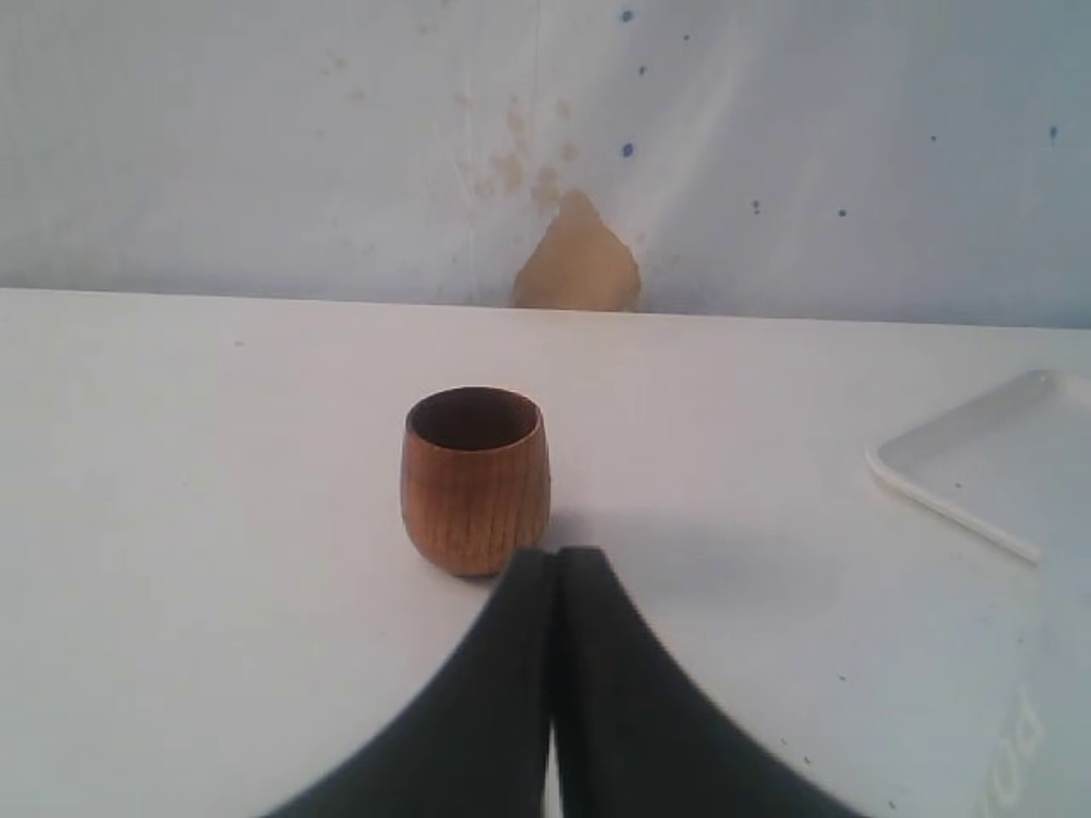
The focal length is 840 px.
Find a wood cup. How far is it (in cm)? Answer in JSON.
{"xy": [474, 479], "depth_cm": 37.5}
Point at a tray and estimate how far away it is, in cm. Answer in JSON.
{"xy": [999, 460], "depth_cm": 51.6}
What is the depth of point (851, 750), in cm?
32.7
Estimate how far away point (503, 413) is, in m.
0.429
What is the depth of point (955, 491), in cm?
48.2
